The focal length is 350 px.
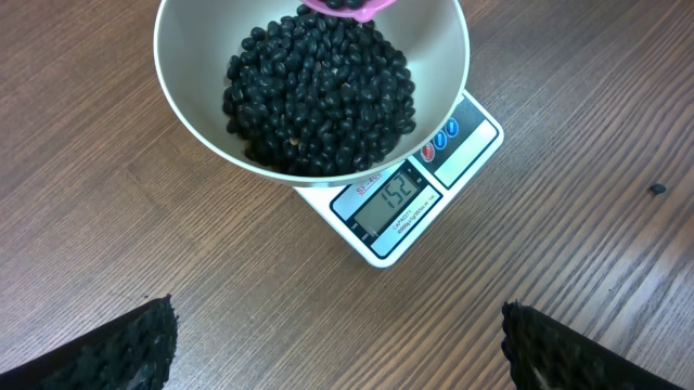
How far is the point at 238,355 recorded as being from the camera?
24.3cm

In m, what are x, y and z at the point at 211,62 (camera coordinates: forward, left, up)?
(0.231, 0.090, 0.088)

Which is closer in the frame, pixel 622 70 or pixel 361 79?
pixel 361 79

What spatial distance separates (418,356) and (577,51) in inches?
12.14

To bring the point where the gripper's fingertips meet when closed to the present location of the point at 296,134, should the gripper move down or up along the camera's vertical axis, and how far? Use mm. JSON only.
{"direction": "up", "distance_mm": 72}

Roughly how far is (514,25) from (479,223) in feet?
0.639

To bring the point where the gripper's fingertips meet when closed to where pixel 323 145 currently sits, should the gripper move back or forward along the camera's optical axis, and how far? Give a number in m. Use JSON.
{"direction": "forward", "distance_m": 0.125}

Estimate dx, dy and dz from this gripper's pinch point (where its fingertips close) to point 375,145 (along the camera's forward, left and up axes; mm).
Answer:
(130, -19, 66)

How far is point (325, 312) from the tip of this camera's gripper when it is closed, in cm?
16.7

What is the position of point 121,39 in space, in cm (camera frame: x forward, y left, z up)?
(29.3, 19.0, 13.2)

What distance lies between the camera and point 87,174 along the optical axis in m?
0.264

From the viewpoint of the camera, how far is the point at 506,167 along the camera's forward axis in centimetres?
29.2

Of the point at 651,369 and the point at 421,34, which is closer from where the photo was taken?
the point at 421,34

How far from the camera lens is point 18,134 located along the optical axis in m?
0.267

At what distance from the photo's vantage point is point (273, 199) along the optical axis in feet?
0.887

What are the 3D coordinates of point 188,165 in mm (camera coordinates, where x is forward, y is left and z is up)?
(272, 124, 24)

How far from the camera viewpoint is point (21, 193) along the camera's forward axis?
257 millimetres

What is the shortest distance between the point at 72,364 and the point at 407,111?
21.3 cm

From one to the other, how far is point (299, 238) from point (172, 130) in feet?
0.436

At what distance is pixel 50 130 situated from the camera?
270 millimetres

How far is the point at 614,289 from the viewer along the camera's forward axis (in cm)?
27.5

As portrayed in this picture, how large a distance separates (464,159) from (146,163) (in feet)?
0.803

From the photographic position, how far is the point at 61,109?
27.5 centimetres

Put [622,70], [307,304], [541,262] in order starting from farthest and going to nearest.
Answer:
[622,70], [541,262], [307,304]

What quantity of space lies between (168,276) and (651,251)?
379 millimetres

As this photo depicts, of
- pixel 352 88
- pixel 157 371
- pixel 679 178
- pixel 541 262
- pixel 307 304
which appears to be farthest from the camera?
pixel 679 178
